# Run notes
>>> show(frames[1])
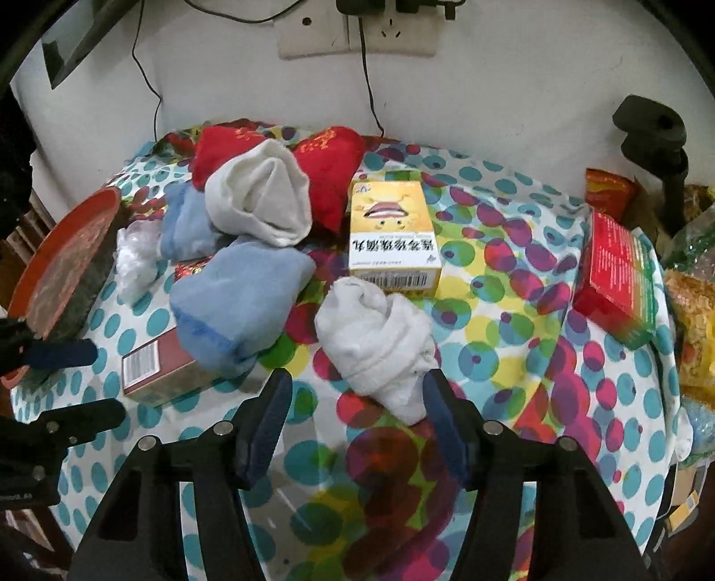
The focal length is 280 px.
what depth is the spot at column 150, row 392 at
approx. 119 mm
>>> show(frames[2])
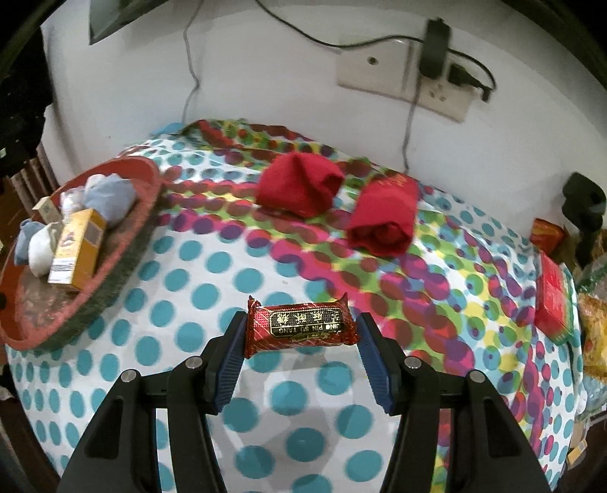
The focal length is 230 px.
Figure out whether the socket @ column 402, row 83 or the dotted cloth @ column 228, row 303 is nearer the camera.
the dotted cloth
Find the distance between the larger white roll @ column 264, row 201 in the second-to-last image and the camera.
approx. 131 mm
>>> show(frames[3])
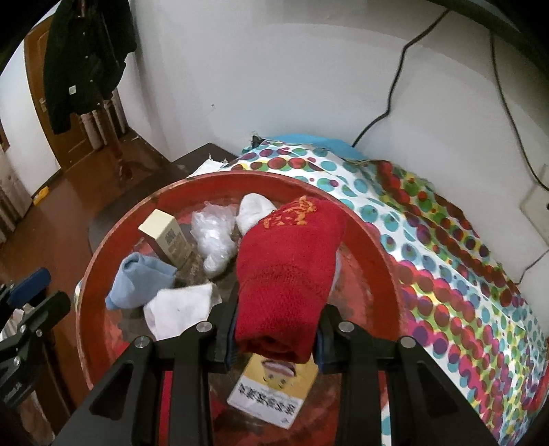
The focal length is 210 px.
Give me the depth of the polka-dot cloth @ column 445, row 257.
approx. 225 mm
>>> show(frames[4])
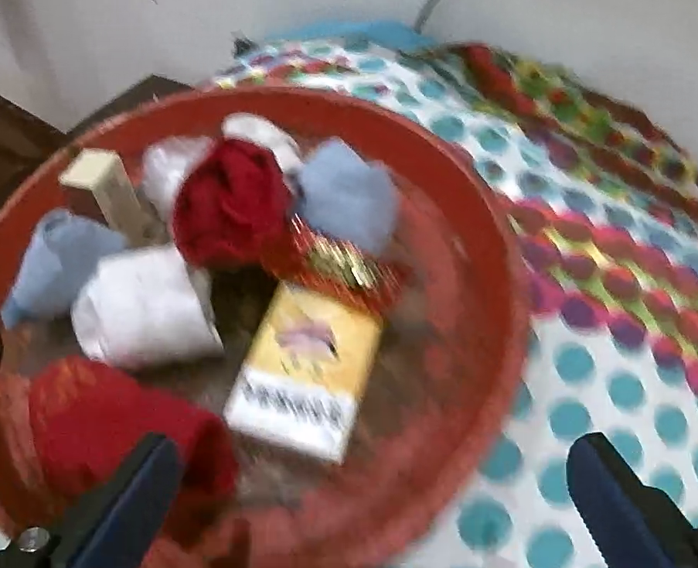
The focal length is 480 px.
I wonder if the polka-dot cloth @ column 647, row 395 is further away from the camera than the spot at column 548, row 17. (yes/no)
no
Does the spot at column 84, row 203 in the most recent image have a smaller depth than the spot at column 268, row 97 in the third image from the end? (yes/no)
yes
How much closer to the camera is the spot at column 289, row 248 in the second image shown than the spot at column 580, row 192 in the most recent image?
102 mm
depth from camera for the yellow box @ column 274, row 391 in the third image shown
approx. 122 mm
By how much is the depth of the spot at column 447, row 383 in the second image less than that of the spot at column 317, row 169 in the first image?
110 mm
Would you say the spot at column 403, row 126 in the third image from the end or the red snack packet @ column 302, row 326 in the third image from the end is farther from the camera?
the spot at column 403, row 126 in the third image from the end
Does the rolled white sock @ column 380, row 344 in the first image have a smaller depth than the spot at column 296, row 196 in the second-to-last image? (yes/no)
yes
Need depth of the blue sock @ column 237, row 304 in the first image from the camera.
approx. 123 mm
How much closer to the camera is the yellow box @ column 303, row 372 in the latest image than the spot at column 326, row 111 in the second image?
79 mm
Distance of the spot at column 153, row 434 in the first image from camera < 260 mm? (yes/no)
yes
